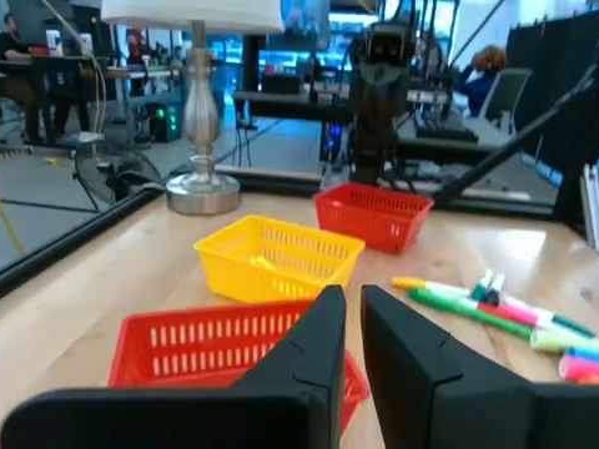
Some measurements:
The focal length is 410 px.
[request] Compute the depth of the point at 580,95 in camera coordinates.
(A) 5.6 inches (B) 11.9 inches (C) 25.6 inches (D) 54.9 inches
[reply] C
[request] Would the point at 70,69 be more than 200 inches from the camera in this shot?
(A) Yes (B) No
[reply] B
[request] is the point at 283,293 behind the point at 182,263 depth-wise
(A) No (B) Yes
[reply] A
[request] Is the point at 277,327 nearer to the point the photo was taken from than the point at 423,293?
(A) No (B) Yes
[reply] B
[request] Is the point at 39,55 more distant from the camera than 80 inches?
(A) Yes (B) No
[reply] A
